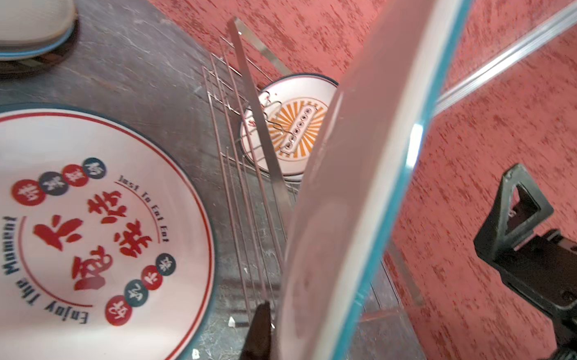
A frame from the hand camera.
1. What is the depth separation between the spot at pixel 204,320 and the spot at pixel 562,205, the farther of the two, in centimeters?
The gap is 45.1 cm.
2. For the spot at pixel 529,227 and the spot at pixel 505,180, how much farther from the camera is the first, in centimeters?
3.6 cm more distance.
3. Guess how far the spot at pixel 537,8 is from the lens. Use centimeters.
I'd say 71.6 cm.
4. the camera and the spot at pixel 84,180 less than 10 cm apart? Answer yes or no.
no
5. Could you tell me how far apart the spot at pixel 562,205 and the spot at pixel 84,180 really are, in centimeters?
Just about 91.7 cm.
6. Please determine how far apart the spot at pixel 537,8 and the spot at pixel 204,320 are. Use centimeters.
It comes to 101.0 cm.
